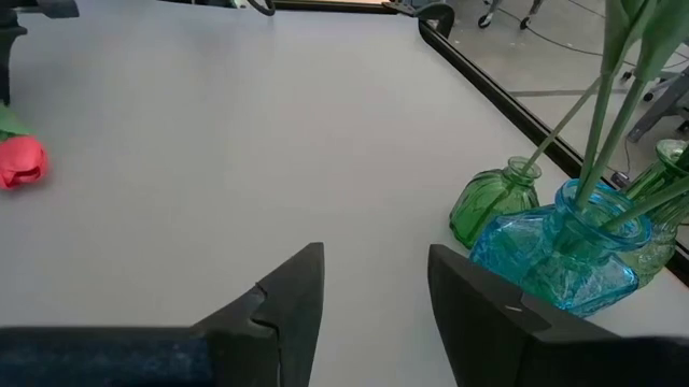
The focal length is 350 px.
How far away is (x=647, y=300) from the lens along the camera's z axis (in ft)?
1.000

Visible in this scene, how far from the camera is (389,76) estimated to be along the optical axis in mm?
506

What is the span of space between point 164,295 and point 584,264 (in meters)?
0.257

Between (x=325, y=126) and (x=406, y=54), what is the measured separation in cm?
26.3

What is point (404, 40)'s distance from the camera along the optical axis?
608mm

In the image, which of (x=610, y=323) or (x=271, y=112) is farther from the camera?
(x=271, y=112)

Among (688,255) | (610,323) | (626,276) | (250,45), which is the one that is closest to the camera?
(626,276)

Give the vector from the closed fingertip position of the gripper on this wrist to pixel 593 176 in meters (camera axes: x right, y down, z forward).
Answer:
(0.110, -0.027, 0.059)

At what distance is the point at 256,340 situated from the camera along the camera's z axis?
0.150 ft

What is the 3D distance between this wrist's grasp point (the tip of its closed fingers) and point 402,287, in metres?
0.174

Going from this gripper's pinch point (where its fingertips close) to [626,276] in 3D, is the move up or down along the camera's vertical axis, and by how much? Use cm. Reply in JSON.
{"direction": "down", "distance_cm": 2.7}

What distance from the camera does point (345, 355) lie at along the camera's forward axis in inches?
8.99

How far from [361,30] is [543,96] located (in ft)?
8.508

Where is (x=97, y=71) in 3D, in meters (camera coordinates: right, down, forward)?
(-0.285, -0.142, 0.394)

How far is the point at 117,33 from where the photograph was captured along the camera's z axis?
0.459 metres

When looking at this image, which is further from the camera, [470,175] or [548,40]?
[548,40]

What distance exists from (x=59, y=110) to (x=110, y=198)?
13.9 cm

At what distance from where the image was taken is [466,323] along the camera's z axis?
0.079 meters

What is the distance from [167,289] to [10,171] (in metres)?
0.157

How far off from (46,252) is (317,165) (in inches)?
8.78

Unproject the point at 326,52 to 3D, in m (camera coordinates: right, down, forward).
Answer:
(-0.029, -0.218, 0.527)

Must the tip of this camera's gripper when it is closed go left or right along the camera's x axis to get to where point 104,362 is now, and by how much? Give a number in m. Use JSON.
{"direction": "left", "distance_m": 0.035}

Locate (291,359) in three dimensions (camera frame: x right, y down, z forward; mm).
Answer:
(-10, 31, 65)

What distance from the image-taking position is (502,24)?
3.663m

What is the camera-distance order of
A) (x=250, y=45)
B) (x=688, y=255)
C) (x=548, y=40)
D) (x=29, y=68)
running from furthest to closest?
1. (x=548, y=40)
2. (x=250, y=45)
3. (x=29, y=68)
4. (x=688, y=255)

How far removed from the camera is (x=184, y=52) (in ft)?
1.491

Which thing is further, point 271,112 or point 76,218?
point 271,112
